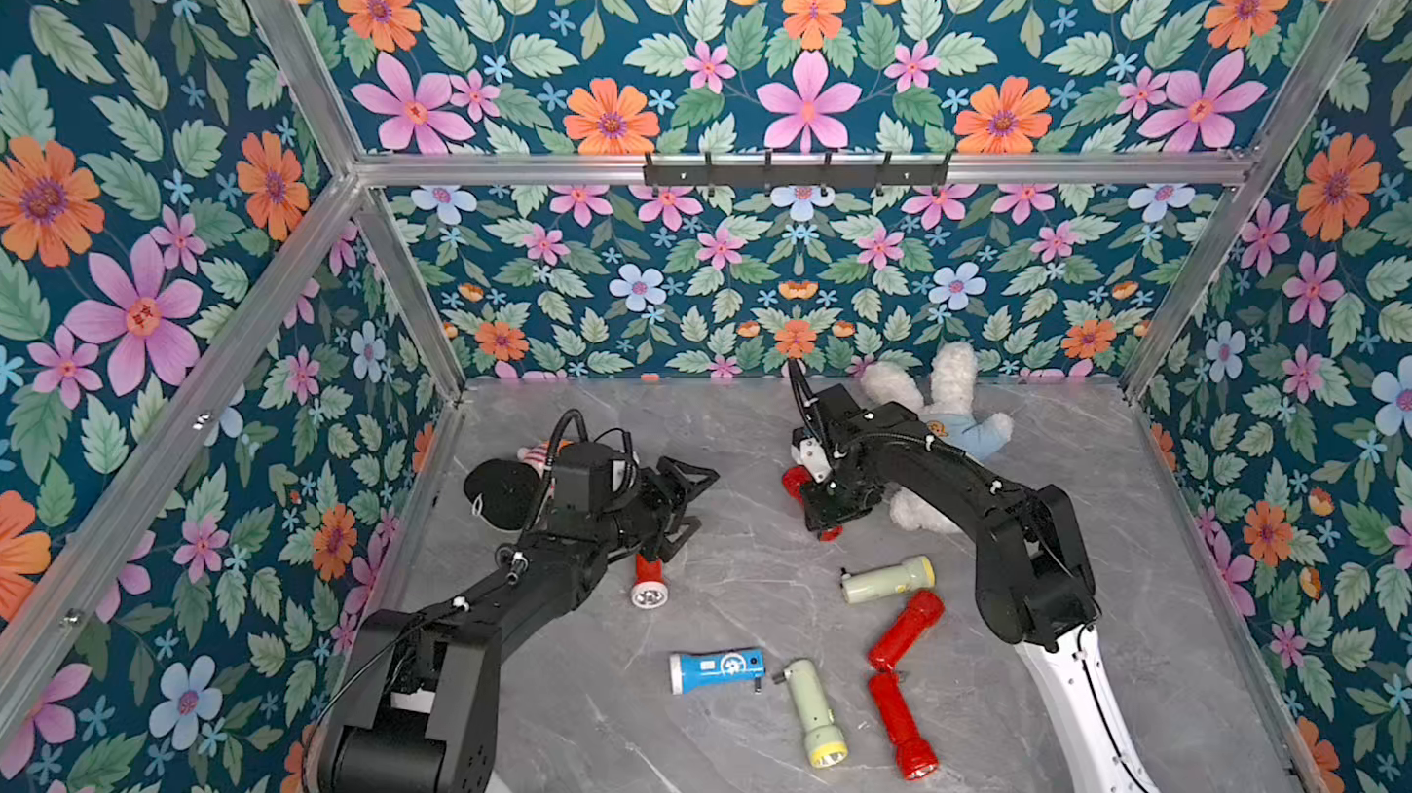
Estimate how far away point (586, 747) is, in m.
0.858
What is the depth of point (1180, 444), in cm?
114.3
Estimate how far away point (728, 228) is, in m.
1.036
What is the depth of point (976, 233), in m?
1.049
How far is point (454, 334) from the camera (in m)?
1.187
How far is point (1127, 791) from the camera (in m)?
0.653
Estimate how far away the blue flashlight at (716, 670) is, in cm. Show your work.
Actual span ≈ 12.0 cm
Opposite edges: (667, 670), (764, 670)
Span in pixels = 764 - 667 = 97 px
Focal length ≈ 710 px
Distance = focal length * actual span / span in pixels = 710 * 12.0 / 97 = 87.8 cm
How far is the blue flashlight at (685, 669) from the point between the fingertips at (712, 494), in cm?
21.5
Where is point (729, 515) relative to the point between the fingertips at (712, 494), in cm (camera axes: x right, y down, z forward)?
1.6, 4.0, 15.4
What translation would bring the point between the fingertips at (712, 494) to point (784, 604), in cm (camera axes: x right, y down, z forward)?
9.4, 15.4, 6.6
